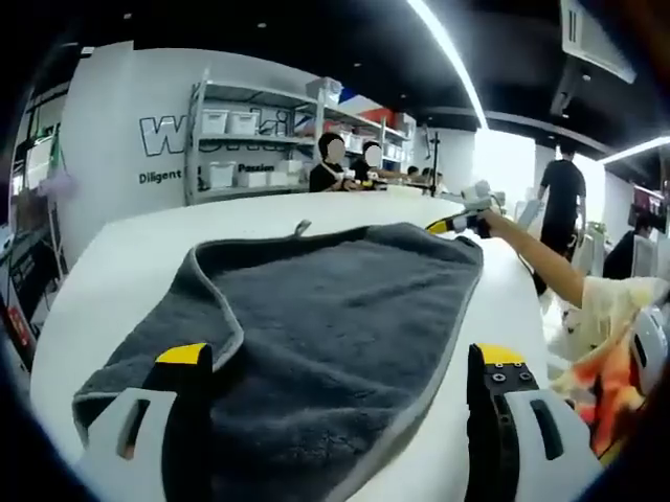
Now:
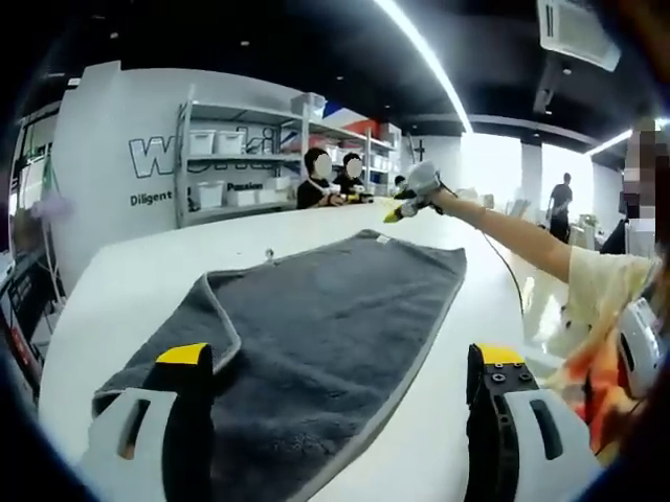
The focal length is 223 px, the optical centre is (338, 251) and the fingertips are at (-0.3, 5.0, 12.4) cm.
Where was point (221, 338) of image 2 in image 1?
[220, 328]
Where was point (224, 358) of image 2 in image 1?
[225, 353]
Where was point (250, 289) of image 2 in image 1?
[253, 272]
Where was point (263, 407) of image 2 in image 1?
[272, 408]
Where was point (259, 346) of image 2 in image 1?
[265, 339]
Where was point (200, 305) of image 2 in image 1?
[194, 290]
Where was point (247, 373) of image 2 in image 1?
[253, 370]
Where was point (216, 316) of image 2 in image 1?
[214, 303]
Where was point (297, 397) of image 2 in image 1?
[312, 398]
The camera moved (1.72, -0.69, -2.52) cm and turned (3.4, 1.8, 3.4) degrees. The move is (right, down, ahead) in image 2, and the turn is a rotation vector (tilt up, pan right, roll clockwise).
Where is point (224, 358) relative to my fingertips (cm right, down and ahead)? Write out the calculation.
In image 1: (225, 353)
Lens distortion: too large to triangulate
Depth by eye ≈ 16.1 cm
Right of the camera ≈ -10.0 cm
Down from the camera ≈ 9.4 cm
From the fingertips = (right, down, depth) - fingertips = (-10.0, 9.4, 16.1) - (-0.3, 5.0, 12.4) = (-9.7, 4.4, 3.7) cm
Is that point where the fingertips would close? no
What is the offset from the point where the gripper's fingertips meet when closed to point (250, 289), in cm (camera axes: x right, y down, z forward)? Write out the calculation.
In image 1: (253, 272)
Lens distortion: small
Corrected for the turn = (253, 272) rotated by (-3.4, -1.8, -3.4) degrees = (246, 291)
Disparity in x = 246 - 250 = -4 px, too small to triangulate
Depth by eye ≈ 32.4 cm
Right of the camera ≈ -13.6 cm
Down from the camera ≈ 5.9 cm
From the fingertips = (right, down, depth) - fingertips = (-13.6, 5.9, 32.4) - (-0.3, 5.0, 12.4) = (-13.3, 0.9, 20.0) cm
Is that point where the fingertips would close? no
